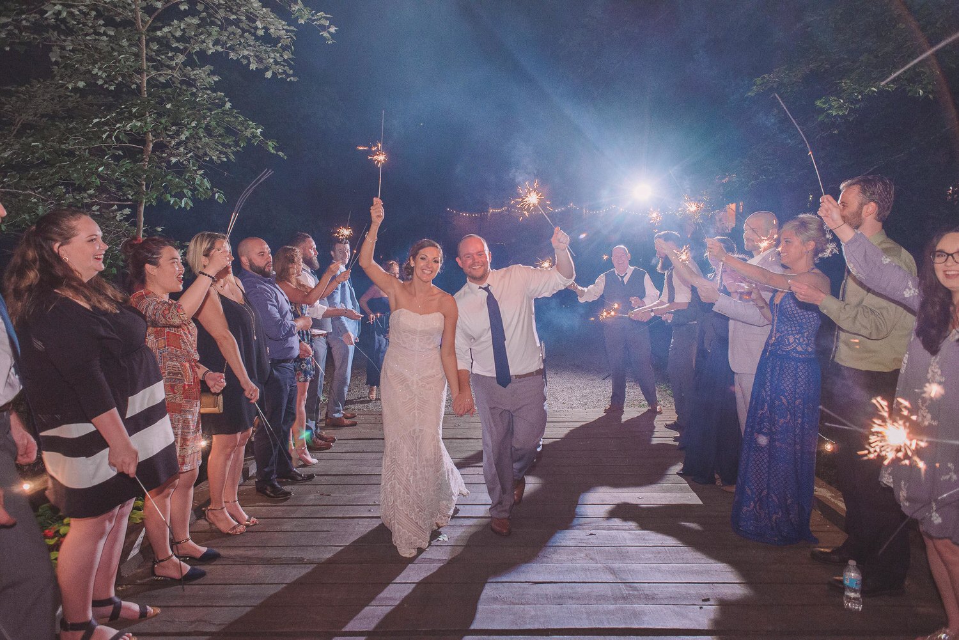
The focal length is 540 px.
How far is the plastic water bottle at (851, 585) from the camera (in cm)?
301.8
